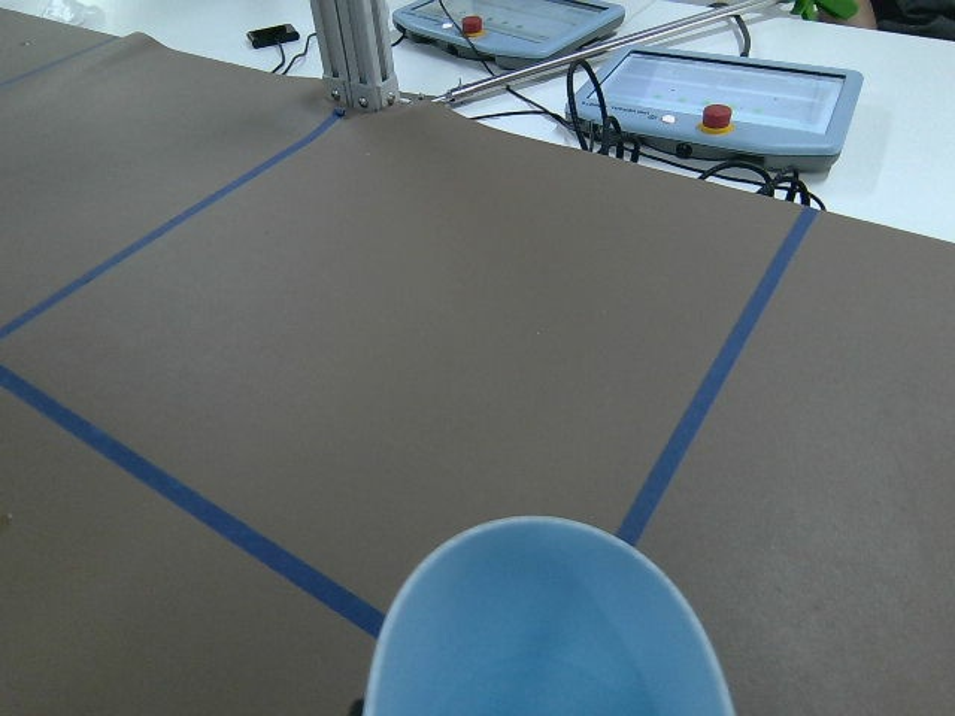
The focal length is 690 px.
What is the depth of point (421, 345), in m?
0.407
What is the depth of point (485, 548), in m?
0.141
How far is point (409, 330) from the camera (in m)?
0.418
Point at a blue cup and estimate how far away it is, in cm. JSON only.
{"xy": [531, 615], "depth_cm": 15.0}
